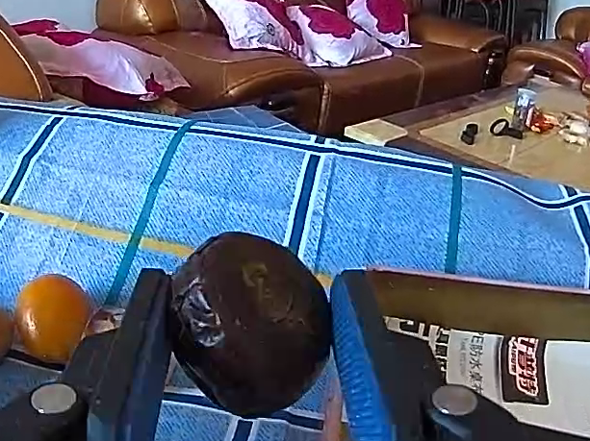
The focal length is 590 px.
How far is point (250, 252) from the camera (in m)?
0.114
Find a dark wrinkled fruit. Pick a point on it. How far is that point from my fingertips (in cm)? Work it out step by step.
Where the fingertips would meet: pixel (251, 296), depth ≈ 12.9 cm
Dark wrinkled fruit: pixel (250, 323), depth ≈ 10.7 cm
Ahead = object depth - fingertip depth = 10.7 - 12.9 = -2.2 cm
Right of the fingertips ≈ 0.0 cm
Down from the fingertips ≈ -0.1 cm
Total distance = √(ahead² + right² + down²) = √((-2.2)² + 0.0² + (-0.1)²) = 2.2 cm
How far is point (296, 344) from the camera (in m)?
0.109
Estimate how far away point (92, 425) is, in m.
0.069
